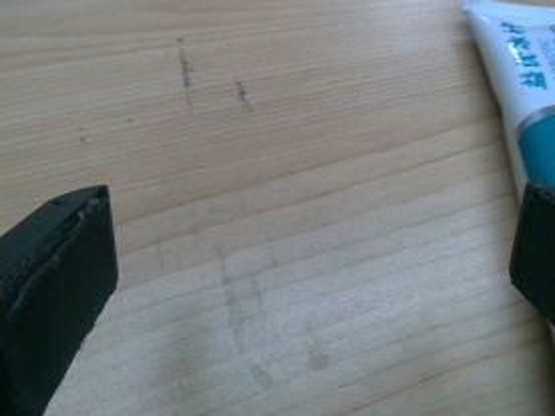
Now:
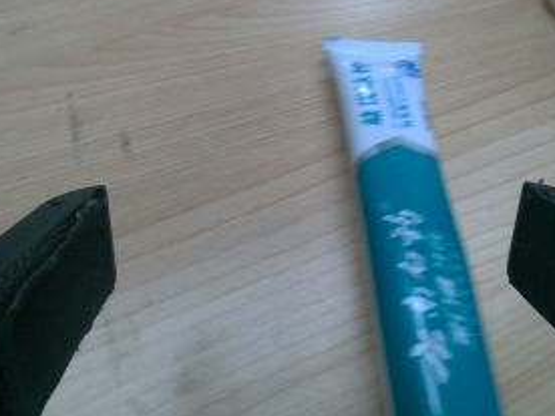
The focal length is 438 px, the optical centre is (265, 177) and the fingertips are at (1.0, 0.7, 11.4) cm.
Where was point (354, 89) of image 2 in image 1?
[509, 49]
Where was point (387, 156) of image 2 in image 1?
out of view
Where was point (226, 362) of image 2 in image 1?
[366, 337]
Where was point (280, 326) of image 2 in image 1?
[427, 303]
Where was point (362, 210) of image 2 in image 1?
[526, 179]
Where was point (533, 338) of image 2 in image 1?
out of view
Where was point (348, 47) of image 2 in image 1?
[492, 7]
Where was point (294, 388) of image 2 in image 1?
[448, 375]
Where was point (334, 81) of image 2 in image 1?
[479, 43]
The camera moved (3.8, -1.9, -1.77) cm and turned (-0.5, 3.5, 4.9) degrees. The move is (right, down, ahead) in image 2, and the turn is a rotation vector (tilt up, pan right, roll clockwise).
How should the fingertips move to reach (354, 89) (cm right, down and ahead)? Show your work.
Same point in image 1: (509, 49)
Lens distortion: small
With the camera's turn undone = (509, 49) rotated by (0.5, -3.5, -4.9) degrees = (464, 30)
Parallax in x = 464 - 354 = 110 px
Pixels from centre = 464 - 265 = 199 px
Depth = (focal length * move right - pixels from centre * move ahead) / parallax = (438 * 3.8 - 199 * (-1.77)) / 110 = (1664.4 - (-352.23)) / 110 = 2016.63 / 110 = 18.3 cm
Right of the camera = (x - centre x) * depth / focal length = (354 - 265) * 18.3 / 438 = 3.7 cm
Down from the camera = (y - centre y) * depth / focal length = (89 - 177) * 18.3 / 438 = -3.7 cm
From the fingertips = (right, down, depth) - fingertips = (3.7, -3.7, 18.3) - (1.0, 0.7, 11.4) = (2.7, -4.4, 6.9) cm
Is that point where the fingertips would close? no
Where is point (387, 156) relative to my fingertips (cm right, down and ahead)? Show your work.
Same point in image 1: out of view, so can't triangulate
Estimated depth: about 16.1 cm
Right of the camera = (x - centre x) * depth / focal length = (387 - 265) * 16.1 / 438 = 4.5 cm
Down from the camera = (y - centre y) * depth / focal length = (156 - 177) * 16.1 / 438 = -0.8 cm
From the fingertips = (right, down, depth) - fingertips = (4.5, -0.8, 16.1) - (1.0, 0.7, 11.4) = (3.5, -1.5, 4.7) cm
Is that point where the fingertips would close? no
